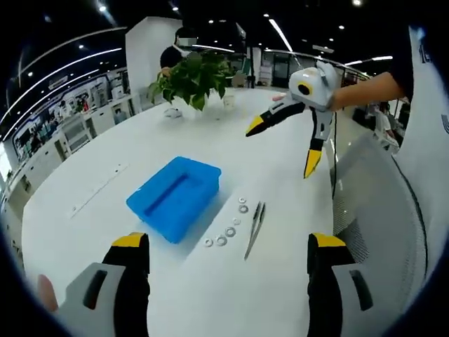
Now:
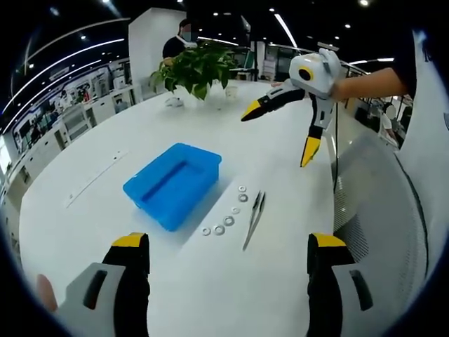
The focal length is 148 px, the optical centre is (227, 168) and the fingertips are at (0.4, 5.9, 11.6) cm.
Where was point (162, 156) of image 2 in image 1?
[163, 169]
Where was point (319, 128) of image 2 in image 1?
[320, 140]
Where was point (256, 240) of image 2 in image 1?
[257, 250]
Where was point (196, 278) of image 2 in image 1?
[199, 287]
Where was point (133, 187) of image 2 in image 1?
[136, 200]
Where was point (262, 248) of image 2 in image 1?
[264, 258]
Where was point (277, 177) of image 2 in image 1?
[277, 188]
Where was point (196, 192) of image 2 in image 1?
[197, 204]
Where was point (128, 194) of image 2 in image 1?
[131, 207]
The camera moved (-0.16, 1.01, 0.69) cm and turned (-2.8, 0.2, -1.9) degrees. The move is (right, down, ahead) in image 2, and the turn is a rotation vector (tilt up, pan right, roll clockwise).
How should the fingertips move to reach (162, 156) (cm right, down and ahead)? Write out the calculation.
Same point in image 1: (163, 169)
Lens distortion: small
Corrected for the turn = (163, 169) rotated by (2.8, -0.2, 1.9) degrees = (162, 160)
Disparity in y = 160 - 156 = 4 px, too small to triangulate
Depth by eye ≈ 28.9 cm
Right of the camera ≈ -13.6 cm
Down from the camera ≈ -2.6 cm
Offset = (right, down, depth) - fingertips = (-13.6, -2.6, 28.9) - (0.4, 5.9, 11.6) = (-14.0, -8.5, 17.3) cm
Is that point where the fingertips would close? no
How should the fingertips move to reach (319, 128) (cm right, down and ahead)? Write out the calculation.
Same point in image 1: (320, 140)
Lens distortion: too large to triangulate
Depth by eye ≈ 19.2 cm
Right of the camera ≈ 14.5 cm
Down from the camera ≈ -6.3 cm
Offset = (right, down, depth) - fingertips = (14.5, -6.3, 19.2) - (0.4, 5.9, 11.6) = (14.1, -12.2, 7.6) cm
Is that point where the fingertips would close? no
